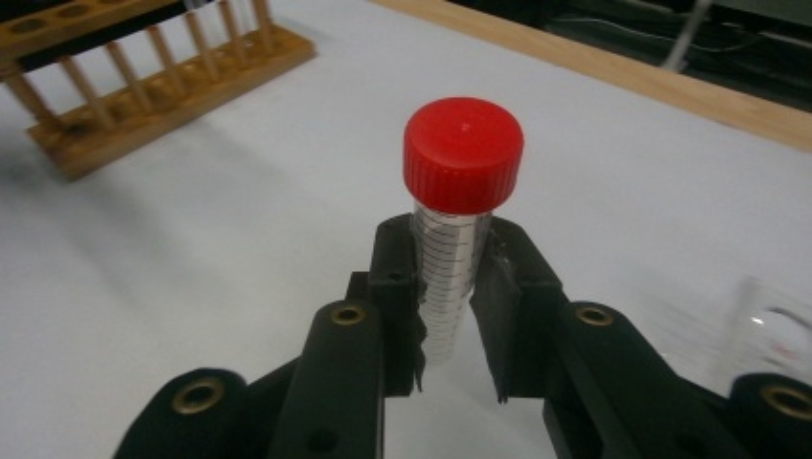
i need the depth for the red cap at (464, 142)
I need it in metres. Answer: I'd say 0.062 metres.
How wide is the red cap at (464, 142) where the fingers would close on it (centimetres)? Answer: Around 1.7 centimetres across.
